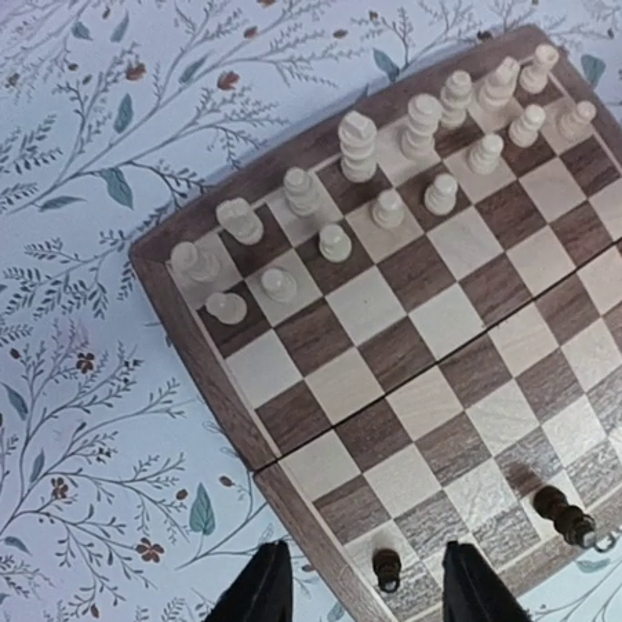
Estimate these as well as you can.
1. How far should the hand move laterally to line up with the small pawn seen at [524, 130]?
[a] 8.4 cm to the right
[b] 8.4 cm to the left
a
2. In the gripper's camera frame: up or down to point at the small pawn seen at [524, 130]?
[a] up
[b] down
a
3. How far would my fingertips travel in a straight line to get to the board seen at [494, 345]?
[a] 6.6 cm
[b] 16.0 cm
[c] 10.3 cm
b
4. How much distance separates the camera from the small pawn seen at [524, 130]?
[a] 22.8 cm
[b] 49.2 cm
a
